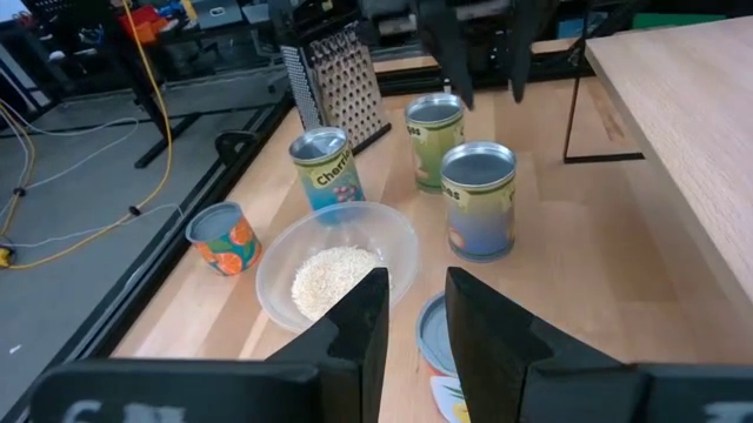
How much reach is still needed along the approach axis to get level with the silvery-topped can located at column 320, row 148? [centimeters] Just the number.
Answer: 33.3
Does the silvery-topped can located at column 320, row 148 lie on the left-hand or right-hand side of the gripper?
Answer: left
